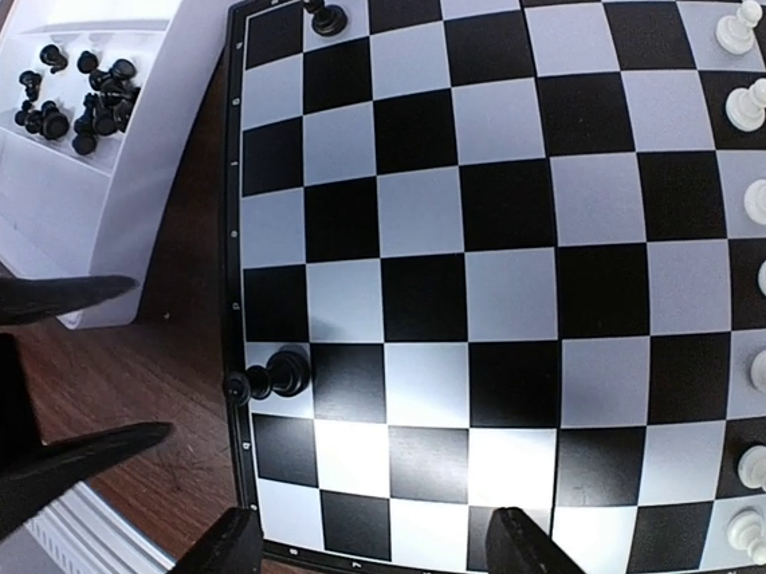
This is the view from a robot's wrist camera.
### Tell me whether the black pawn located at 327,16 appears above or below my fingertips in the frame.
above

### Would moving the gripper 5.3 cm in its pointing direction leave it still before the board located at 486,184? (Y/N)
Y

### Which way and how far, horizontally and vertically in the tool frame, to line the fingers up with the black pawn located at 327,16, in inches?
left 0.7, then up 5.0

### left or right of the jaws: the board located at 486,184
right

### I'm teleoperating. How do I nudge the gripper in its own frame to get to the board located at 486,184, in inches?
right 1.6, then up 2.4, then forward 3.7

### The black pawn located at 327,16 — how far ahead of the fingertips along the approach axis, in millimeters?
137

